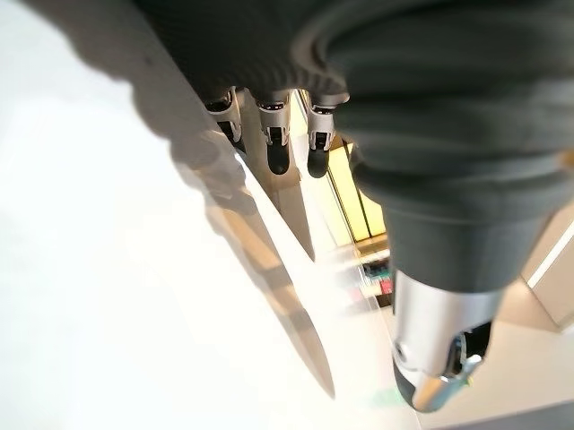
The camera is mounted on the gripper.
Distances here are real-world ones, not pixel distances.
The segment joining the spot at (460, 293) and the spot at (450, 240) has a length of 1.8 centimetres.
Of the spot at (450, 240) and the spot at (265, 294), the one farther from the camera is the spot at (265, 294).
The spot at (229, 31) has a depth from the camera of 6.7 centimetres.
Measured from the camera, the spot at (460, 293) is 7.6 centimetres away.
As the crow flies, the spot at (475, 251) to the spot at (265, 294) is 7.2 centimetres.
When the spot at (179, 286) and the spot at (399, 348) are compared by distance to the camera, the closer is the spot at (179, 286).
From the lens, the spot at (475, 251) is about 6.8 centimetres away.
